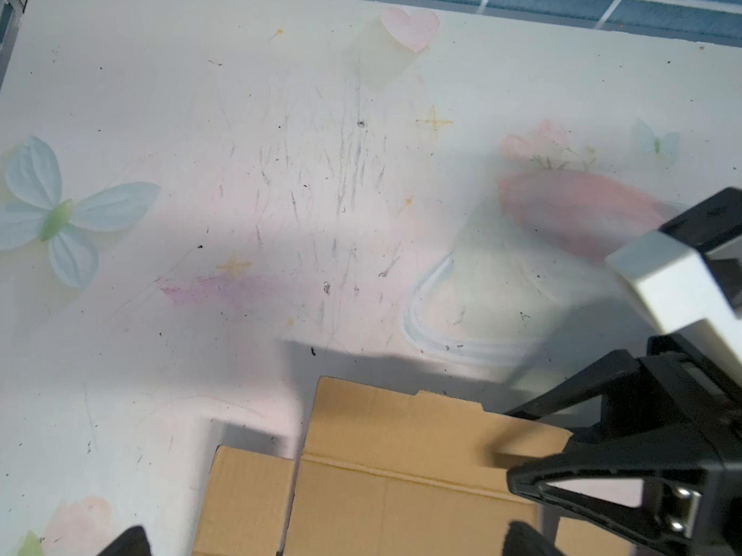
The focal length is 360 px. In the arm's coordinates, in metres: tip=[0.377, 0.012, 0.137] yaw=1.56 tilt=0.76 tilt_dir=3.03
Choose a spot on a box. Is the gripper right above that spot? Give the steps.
Box: pixel (380, 510)
Spot straight below the gripper: (299, 489)
Gap right in the image: about 0.047 m
Gap up in the image: about -0.011 m
Image right, in the arm's axes = (cos(yaw), sin(yaw)) = (cos(1.56), sin(1.56)) = (0.011, 1.000)
Image up, in the arm's axes = (-sin(yaw), cos(yaw)) = (-1.000, 0.011)
Move = gap right * image right + gap up * image up = 0.047 * (0.011, 1.000) + (-0.011) * (-1.000, 0.011) = (0.012, 0.047) m
Goal = tip + move = (0.377, 0.012) + (0.012, 0.047) = (0.389, 0.059) m
Distance to move = sqrt(0.012^2 + 0.047^2) = 0.049 m
Lined up (within 0.02 m)? 0.049 >= 0.02, so no
